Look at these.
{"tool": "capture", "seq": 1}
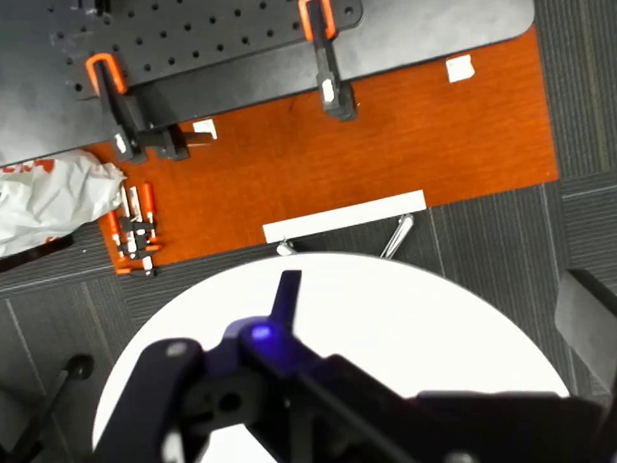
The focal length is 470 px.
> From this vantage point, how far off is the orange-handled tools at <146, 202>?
1355mm
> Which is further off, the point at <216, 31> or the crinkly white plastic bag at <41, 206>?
the crinkly white plastic bag at <41, 206>
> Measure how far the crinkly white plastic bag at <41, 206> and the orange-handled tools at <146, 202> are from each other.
287mm
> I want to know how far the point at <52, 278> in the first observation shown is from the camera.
1406mm
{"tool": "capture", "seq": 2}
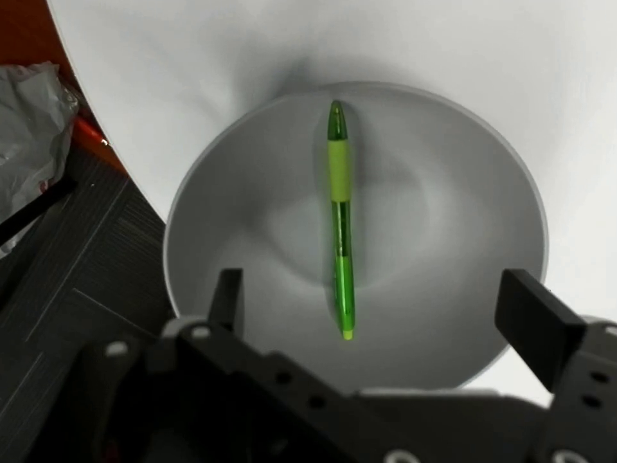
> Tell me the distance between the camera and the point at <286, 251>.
270mm
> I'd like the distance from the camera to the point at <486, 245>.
247mm
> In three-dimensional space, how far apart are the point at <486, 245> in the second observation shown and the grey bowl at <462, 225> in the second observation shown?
17mm
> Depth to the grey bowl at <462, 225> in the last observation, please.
259mm
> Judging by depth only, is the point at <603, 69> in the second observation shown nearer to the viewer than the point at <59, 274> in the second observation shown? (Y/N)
Y
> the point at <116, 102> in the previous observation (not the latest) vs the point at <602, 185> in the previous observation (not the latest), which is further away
the point at <602, 185> in the previous observation (not the latest)
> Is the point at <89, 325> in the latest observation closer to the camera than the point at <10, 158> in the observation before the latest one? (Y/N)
N
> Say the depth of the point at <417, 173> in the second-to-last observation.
1240mm
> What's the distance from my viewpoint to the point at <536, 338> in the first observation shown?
1271mm
